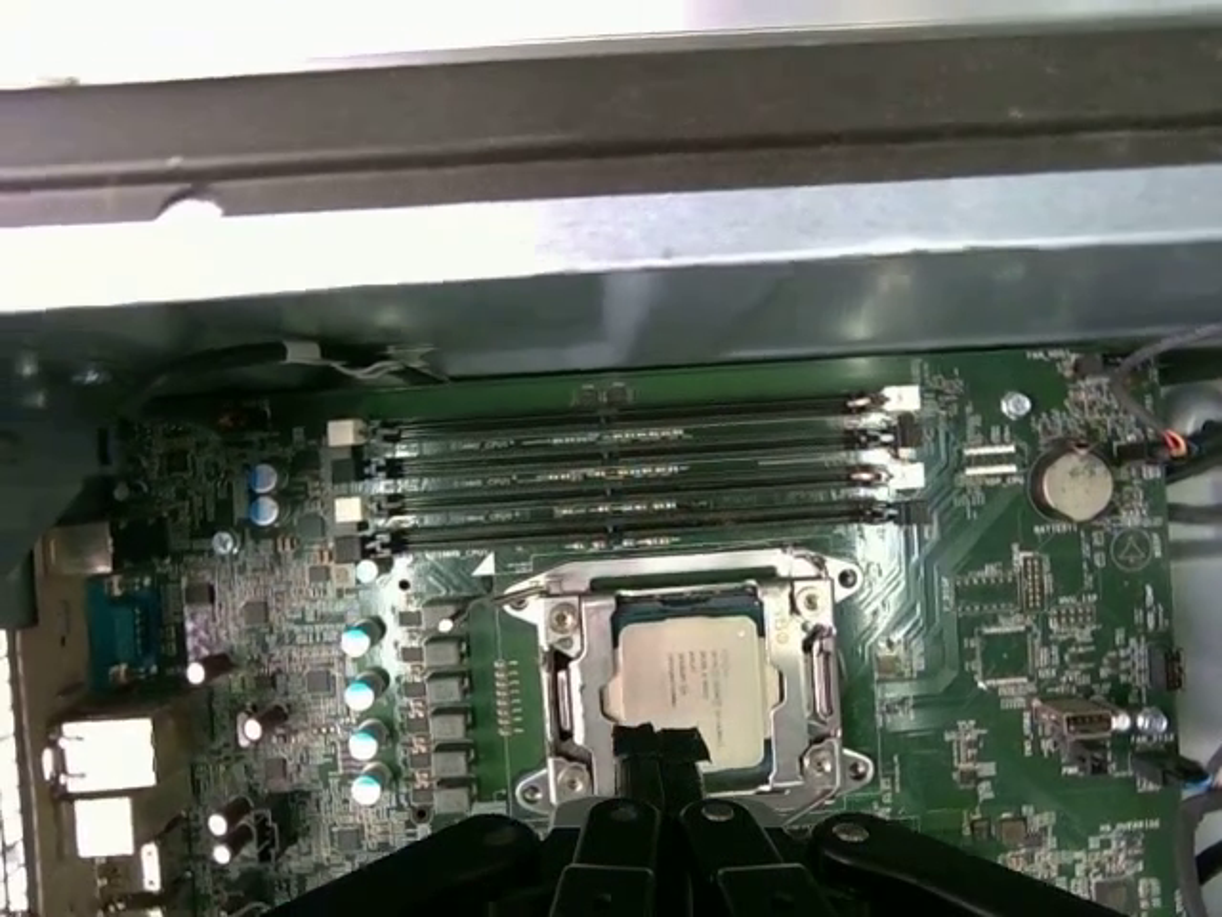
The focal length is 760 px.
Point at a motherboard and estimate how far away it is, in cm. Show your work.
Position in the image: (384, 610)
Opposite edges: (90, 634), (1171, 632)
Apparent size = √((1171 − 90)² + (634 − 632)²) = 1081 px
Physical size ≈ 30.5 cm
Depth = focal length × physical size ÷ apparent size = 760 × 30.5 ÷ 1081 = 21.4 cm
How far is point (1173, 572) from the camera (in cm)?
23.3
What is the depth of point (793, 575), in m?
0.214
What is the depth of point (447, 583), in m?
0.214
